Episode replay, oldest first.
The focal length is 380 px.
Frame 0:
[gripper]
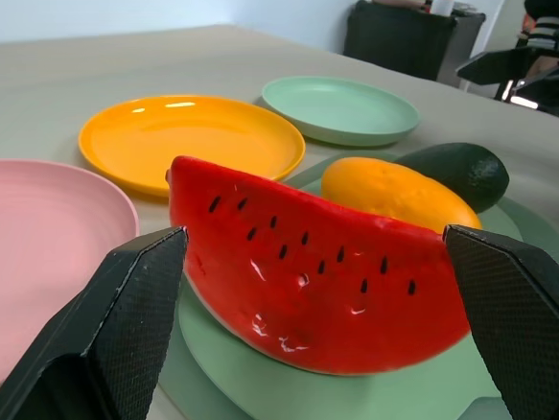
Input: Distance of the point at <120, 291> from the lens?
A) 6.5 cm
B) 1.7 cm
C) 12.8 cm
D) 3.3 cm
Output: A) 6.5 cm
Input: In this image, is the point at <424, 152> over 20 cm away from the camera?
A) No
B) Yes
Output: B) Yes
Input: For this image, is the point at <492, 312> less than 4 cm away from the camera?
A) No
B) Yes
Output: A) No
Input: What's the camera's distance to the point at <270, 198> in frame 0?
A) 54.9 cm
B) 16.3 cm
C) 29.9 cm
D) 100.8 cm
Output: B) 16.3 cm
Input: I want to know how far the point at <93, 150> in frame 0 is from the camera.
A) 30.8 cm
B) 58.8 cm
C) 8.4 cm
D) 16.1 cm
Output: A) 30.8 cm
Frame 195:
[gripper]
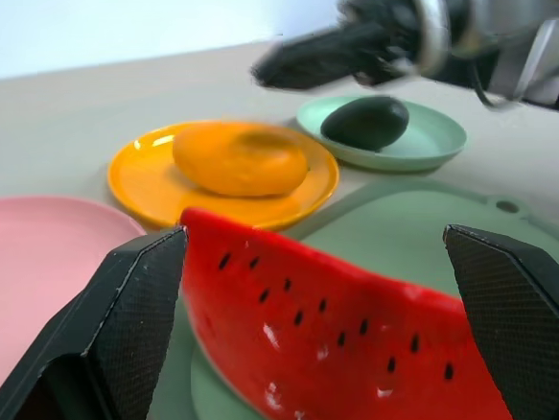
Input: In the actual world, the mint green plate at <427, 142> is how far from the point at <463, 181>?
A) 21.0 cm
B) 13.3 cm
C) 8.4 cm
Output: C) 8.4 cm
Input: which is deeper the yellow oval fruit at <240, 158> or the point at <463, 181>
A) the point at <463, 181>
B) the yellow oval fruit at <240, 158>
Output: A) the point at <463, 181>
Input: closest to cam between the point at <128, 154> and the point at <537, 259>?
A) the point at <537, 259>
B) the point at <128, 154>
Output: A) the point at <537, 259>
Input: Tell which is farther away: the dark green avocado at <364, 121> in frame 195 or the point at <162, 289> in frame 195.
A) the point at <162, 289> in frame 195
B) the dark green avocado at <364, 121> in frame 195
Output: B) the dark green avocado at <364, 121> in frame 195
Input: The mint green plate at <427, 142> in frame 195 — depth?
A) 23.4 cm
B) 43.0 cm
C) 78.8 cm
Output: B) 43.0 cm
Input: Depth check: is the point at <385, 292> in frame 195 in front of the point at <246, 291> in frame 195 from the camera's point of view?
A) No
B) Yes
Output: B) Yes
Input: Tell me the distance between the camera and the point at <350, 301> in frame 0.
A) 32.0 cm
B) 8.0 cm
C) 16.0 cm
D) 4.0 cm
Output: C) 16.0 cm
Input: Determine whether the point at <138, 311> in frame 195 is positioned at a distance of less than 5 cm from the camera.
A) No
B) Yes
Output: A) No
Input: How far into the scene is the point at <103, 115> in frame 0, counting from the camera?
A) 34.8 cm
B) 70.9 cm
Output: A) 34.8 cm
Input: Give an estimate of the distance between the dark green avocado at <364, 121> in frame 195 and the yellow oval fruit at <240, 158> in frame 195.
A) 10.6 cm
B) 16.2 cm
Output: B) 16.2 cm
